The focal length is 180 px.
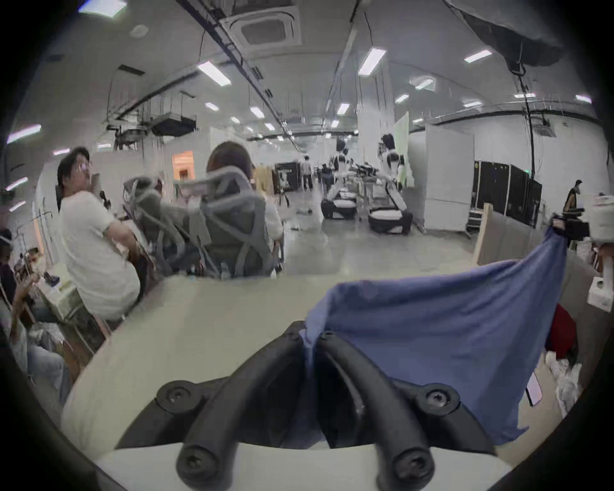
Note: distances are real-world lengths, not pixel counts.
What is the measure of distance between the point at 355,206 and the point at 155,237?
3.216 meters

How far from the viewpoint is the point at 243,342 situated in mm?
537

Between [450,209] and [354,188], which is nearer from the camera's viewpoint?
[450,209]

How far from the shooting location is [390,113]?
4189 millimetres

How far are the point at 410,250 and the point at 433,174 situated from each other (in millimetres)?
1341

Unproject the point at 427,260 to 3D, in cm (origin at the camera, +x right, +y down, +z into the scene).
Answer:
(144.6, 16.8, 188.8)

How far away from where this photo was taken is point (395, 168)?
228.4 centimetres

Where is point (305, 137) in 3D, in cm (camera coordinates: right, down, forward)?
(-8.0, -424.1, 631.4)

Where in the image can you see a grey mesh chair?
[226, 233]

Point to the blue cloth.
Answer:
(432, 338)

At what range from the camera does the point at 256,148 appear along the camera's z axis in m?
6.503

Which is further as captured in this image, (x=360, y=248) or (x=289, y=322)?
(x=360, y=248)

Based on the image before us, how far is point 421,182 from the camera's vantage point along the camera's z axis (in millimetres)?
2531

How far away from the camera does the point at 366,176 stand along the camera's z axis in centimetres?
320.6

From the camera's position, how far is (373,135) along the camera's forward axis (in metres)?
4.539

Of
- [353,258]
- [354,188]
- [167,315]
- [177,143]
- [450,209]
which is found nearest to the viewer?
[167,315]

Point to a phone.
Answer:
(534, 388)

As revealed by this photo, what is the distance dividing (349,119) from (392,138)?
464.5 cm

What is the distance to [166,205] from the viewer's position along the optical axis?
0.626 meters

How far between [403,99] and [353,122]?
7.070 feet
